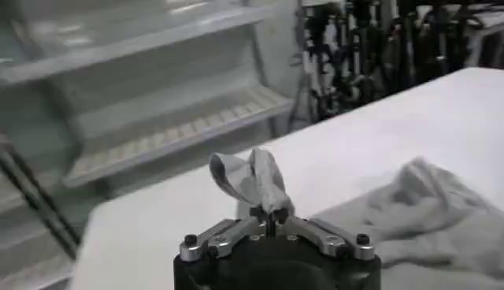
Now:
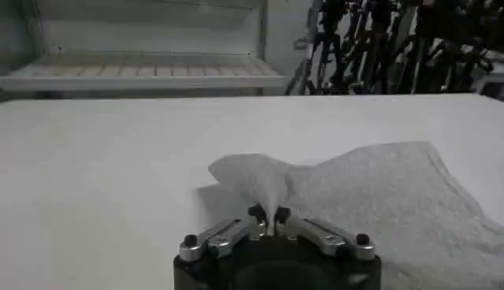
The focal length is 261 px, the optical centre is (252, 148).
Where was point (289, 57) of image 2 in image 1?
[288, 75]
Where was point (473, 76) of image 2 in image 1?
[467, 34]
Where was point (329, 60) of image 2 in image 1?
[326, 71]
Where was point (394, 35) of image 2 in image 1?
[379, 22]
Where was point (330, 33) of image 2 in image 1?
[319, 46]
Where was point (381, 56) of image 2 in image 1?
[372, 46]
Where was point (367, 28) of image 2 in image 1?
[351, 27]
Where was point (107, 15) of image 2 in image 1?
[124, 93]
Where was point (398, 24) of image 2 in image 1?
[379, 11]
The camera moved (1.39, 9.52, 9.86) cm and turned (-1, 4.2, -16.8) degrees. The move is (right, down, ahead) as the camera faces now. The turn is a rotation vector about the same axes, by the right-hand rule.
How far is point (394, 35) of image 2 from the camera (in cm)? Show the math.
Same point in image 1: (379, 22)
Lens distortion: small
Corrected for the turn = (379, 22) rotated by (1, -4.2, 16.8) degrees = (387, 59)
Disparity in y = 59 - 35 = 24 px
Pixels from centre = 59 - 148 = -89 px
Depth = (focal length * move down - pixels from centre * move ahead) / disparity = (261 * 9.52 - (-89) * 9.86) / 24 = (2484.72 - (-877.54)) / 24 = 3362.26 / 24 = 140.1 cm
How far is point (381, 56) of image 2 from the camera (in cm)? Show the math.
Same point in image 1: (372, 46)
Lens distortion: small
Corrected for the turn = (372, 46) rotated by (1, -4.2, 16.8) degrees = (374, 80)
Disparity in y = 80 - 56 = 24 px
Pixels from centre = 80 - 148 = -68 px
Depth = (focal length * move down - pixels from centre * move ahead) / disparity = (261 * 9.52 - (-68) * 9.86) / 24 = (2484.72 - (-670.48)) / 24 = 3155.2 / 24 = 131.5 cm
